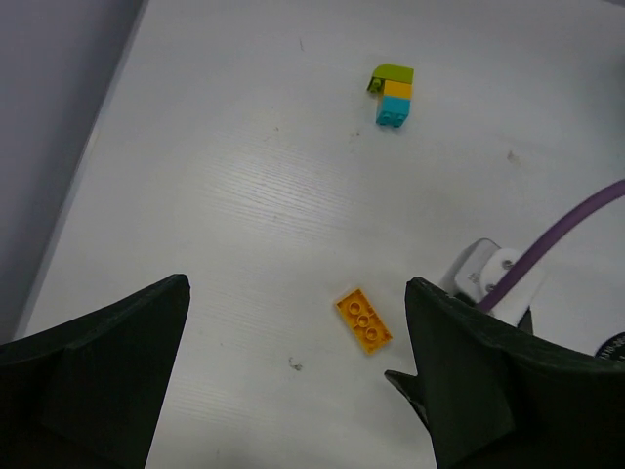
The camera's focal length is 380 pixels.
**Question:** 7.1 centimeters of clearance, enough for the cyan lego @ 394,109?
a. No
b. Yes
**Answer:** b

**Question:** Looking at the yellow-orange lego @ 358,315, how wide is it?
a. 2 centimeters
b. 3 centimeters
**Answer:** b

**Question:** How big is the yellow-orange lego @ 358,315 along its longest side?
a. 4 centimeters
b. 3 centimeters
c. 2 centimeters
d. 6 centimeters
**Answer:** d

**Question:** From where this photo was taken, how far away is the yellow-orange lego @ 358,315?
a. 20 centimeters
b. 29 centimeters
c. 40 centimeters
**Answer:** c

